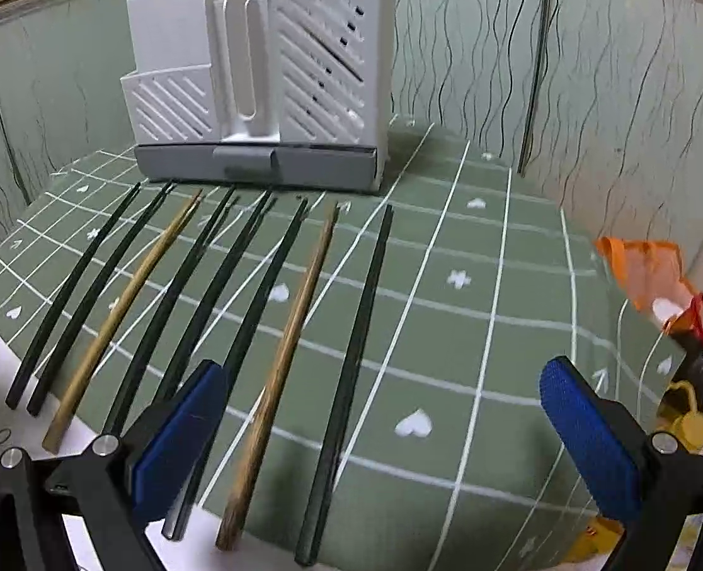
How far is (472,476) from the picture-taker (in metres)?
0.145

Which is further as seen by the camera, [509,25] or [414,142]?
[509,25]

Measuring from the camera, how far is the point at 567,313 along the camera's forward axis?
0.199 m

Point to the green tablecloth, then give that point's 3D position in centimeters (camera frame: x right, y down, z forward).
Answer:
(448,321), at (5.3, 2.0, 20.8)

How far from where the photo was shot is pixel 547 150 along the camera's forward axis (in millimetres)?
586

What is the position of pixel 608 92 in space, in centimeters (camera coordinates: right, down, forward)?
(41.6, -31.0, 46.9)

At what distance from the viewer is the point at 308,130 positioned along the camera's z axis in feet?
0.935

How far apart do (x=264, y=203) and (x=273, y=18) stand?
0.460 feet

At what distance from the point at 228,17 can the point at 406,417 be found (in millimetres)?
289

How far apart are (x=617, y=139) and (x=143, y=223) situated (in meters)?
0.692

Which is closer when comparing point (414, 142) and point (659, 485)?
point (659, 485)

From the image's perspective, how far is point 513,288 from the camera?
221 mm

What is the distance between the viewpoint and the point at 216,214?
27.4 cm

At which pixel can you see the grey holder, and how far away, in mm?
(259, 89), 266 mm

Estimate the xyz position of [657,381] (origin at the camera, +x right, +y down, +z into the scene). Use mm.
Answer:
(224, 77, 215)

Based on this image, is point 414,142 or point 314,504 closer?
point 314,504

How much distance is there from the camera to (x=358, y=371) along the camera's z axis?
0.187m

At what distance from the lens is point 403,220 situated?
281 millimetres

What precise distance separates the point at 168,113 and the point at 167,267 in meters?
0.148
